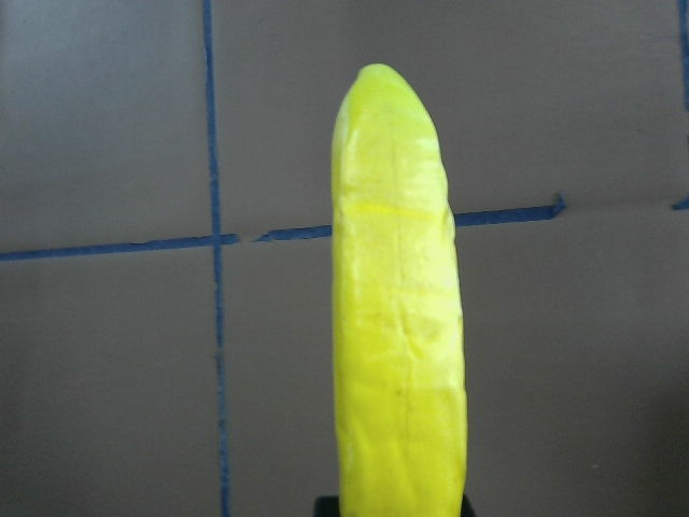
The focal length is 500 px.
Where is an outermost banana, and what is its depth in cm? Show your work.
Location: (401, 395)
Endpoints: (333, 293), (458, 289)
Apparent span = √((458 − 333)² + (293 − 289)²) = 125 px
Real span ≈ 3.2 cm
Depth = focal length × real span / apparent span = 500 × 3.2 / 125 = 12.8 cm
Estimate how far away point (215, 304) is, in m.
0.483
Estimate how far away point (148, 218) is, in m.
0.520
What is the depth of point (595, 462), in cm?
35.1
